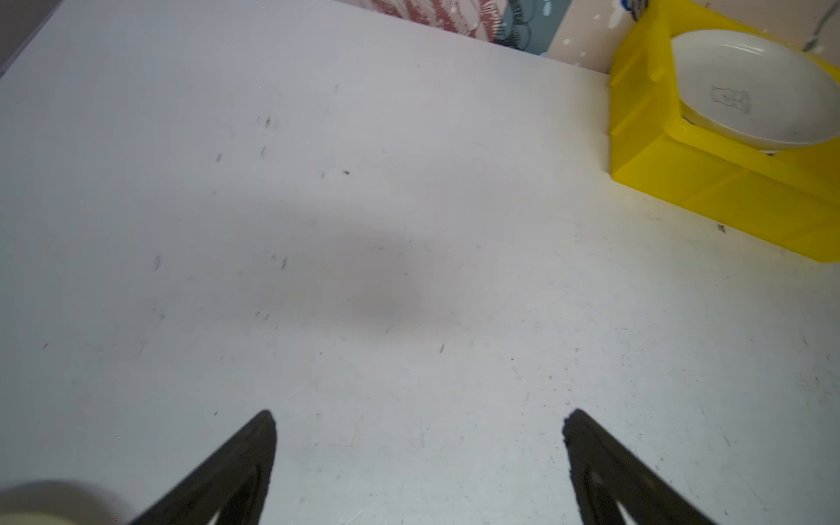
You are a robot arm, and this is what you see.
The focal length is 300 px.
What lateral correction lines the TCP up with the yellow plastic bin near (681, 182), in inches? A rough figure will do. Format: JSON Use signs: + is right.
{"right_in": 13}
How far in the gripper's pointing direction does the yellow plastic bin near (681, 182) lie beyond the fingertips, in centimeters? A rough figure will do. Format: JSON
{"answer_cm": 29}
